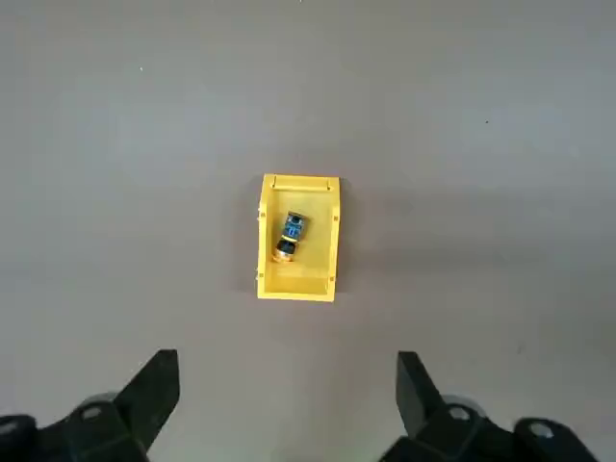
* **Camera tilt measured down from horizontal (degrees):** 79
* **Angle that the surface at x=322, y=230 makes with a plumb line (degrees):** 88
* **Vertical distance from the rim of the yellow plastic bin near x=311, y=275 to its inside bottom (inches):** 2.7
